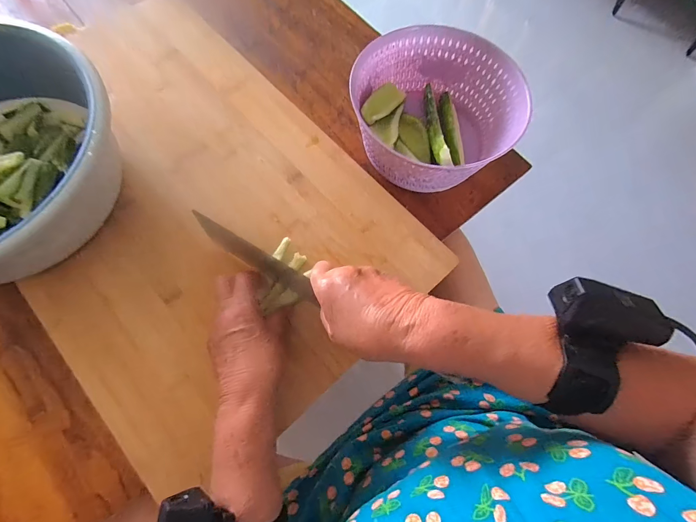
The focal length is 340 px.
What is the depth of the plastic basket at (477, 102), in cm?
45.5
